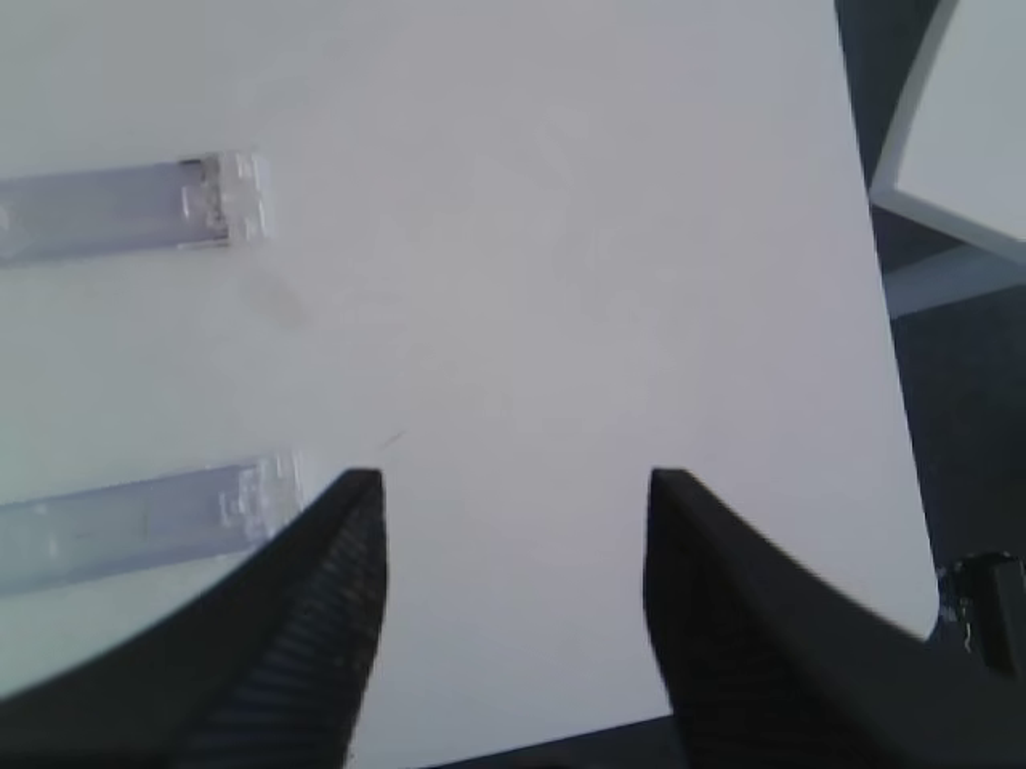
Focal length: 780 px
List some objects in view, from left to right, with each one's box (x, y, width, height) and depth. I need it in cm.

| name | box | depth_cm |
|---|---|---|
| clear plastic tube | [0, 152, 269, 112] | 32.4 |
| clear plastic tube | [0, 455, 301, 139] | 31.7 |

